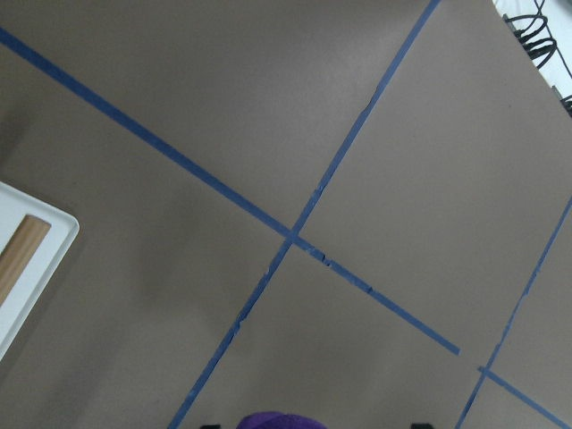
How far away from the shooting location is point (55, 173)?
335 mm

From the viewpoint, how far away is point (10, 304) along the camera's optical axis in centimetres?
33.0

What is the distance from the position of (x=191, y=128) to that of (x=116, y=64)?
7.9 centimetres

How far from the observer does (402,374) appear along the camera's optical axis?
0.536m

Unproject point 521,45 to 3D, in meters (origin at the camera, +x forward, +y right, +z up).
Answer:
(0.616, 0.350, 0.256)

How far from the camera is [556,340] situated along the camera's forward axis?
2.257 ft

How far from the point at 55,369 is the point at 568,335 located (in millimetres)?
765

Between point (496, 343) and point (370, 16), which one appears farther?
point (496, 343)

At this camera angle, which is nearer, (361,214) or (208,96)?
(208,96)

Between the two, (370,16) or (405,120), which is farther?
(405,120)

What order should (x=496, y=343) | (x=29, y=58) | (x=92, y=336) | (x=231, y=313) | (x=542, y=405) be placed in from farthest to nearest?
(x=542, y=405), (x=496, y=343), (x=231, y=313), (x=92, y=336), (x=29, y=58)

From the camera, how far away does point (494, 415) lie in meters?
0.634

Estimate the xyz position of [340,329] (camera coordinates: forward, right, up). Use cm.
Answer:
(48.2, 6.2, -13.0)

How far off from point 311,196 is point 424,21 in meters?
0.250

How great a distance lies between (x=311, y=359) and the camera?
1.538ft

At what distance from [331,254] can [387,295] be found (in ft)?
0.334

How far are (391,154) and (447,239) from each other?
0.146 m

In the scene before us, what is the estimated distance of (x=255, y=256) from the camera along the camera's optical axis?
0.423 meters

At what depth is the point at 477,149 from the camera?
0.552 m

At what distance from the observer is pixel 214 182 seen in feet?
1.297

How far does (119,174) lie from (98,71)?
86mm

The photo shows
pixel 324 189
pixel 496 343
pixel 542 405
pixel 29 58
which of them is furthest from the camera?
pixel 542 405

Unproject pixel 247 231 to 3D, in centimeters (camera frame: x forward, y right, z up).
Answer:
(41.6, -3.9, -1.5)
